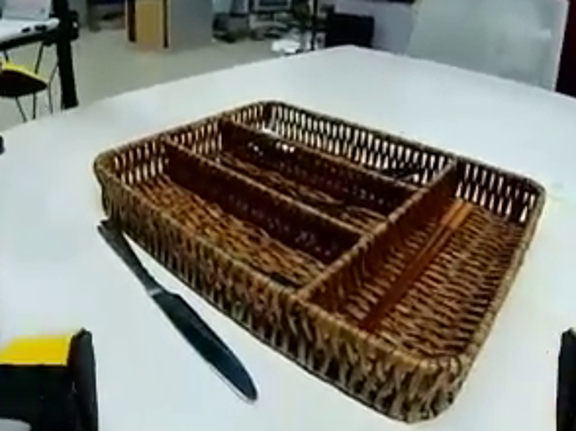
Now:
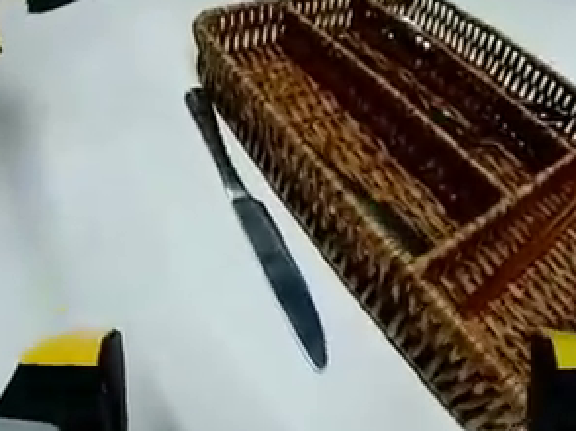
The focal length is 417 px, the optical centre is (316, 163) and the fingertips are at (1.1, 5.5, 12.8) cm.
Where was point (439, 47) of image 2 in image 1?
[298, 147]
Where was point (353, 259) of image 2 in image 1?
[255, 313]
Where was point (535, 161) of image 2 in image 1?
[395, 211]
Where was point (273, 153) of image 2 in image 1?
[176, 254]
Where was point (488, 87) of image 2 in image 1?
[343, 166]
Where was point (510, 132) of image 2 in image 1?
[369, 195]
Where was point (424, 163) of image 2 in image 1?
[298, 235]
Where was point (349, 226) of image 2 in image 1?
[245, 288]
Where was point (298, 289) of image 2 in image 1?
[219, 349]
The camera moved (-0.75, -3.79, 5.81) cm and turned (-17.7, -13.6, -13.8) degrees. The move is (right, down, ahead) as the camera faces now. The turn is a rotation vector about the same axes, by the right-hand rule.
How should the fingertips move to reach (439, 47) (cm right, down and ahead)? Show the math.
Match in image 1: (298, 147)
Lens distortion: too large to triangulate
Depth by eye ~ 31.9 cm
Right of the camera ~ 10.0 cm
Down from the camera ~ -9.4 cm
Offset = (right, down, depth) - fingertips = (10.0, -9.4, 31.9) - (1.1, 5.5, 12.8) = (8.9, -14.9, 19.1) cm
Would closing now pinch that exact spot? no
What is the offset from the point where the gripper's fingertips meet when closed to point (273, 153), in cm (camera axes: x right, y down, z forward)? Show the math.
Match in image 1: (176, 254)
Lens distortion: small
Corrected for the turn = (176, 254) rotated by (17.7, 13.6, 13.8) degrees = (279, 101)
Disparity in y = 101 - 153 = -52 px
Pixels from centre = 101 - 163 = -62 px
Depth = (focal length * move down - pixels from centre * move ahead) / disparity = (417 * (-3.79) - (-62) * 5.81) / (-52) = (-1580.43 - (-360.22)) / (-52) = -1220.21 / (-52) = 23.5 cm
Right of the camera = (x - centre x) * depth / focal length = (273 - 316) * 23.5 / 417 = -2.4 cm
Down from the camera = (y - centre y) * depth / focal length = (153 - 163) * 23.5 / 417 = -0.6 cm
Offset = (right, down, depth) - fingertips = (-2.4, -0.6, 23.5) - (1.1, 5.5, 12.8) = (-3.5, -6.1, 10.7) cm
Would closing now pinch that exact spot? no
